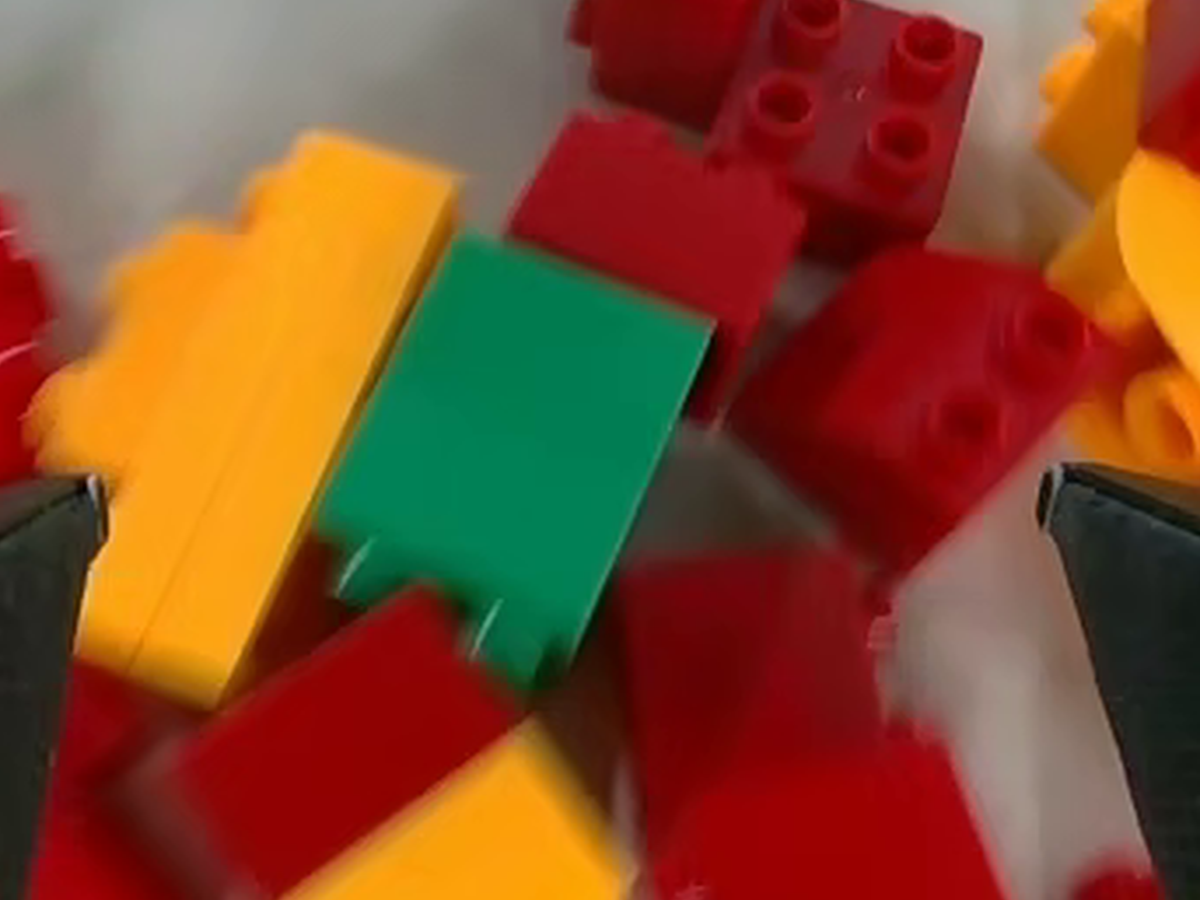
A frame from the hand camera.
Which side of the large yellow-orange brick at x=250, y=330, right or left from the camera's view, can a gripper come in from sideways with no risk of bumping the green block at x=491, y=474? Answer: left
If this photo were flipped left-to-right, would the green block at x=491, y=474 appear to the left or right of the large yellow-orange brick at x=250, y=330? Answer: left
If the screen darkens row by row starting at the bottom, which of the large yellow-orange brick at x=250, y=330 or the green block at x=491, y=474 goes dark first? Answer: the green block
